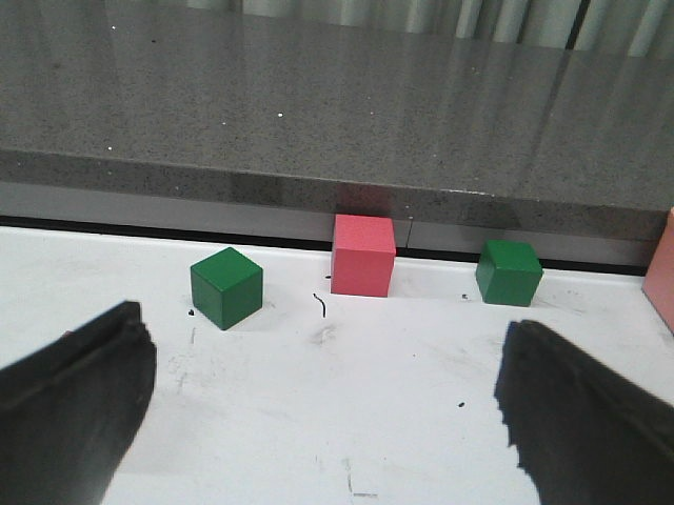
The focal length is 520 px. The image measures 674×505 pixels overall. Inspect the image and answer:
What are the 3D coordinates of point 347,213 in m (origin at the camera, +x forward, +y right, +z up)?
(0.557, 0.010, 0.017)

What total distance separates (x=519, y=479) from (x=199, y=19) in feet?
2.980

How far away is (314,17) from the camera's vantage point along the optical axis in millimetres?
1065

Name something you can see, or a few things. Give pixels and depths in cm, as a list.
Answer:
- green cube (225, 287): 45.2 cm
- pink cube (363, 253): 49.9 cm
- grey ledge (316, 117): 65.6 cm

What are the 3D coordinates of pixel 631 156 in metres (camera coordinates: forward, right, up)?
(0.654, 0.368, 0.092)

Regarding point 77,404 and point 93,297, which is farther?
point 93,297

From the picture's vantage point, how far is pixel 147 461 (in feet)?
1.220

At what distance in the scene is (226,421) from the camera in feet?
1.320

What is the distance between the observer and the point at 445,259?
596 millimetres

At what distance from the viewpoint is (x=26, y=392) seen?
66mm

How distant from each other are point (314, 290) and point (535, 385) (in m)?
0.447

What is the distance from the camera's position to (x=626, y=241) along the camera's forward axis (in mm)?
576

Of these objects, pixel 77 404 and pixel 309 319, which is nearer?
pixel 77 404

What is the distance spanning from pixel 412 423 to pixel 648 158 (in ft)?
1.555

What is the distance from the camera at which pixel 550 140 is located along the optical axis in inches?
26.33

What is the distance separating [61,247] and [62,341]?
20.92 inches

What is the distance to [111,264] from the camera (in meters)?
0.535

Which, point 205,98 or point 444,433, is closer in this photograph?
point 444,433
